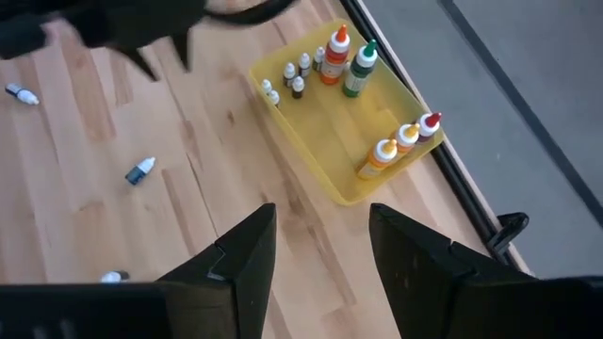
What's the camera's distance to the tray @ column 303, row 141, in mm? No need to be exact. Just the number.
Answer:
491
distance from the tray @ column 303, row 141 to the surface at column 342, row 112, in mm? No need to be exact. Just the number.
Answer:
85
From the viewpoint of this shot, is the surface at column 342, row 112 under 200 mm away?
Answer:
No.
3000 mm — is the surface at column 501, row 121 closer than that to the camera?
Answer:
Yes.
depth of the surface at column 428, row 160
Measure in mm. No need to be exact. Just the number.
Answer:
499
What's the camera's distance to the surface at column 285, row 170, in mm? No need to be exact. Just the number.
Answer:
475
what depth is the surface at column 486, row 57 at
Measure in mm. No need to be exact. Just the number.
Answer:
1665
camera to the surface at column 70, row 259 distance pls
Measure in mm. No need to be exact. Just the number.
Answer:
413
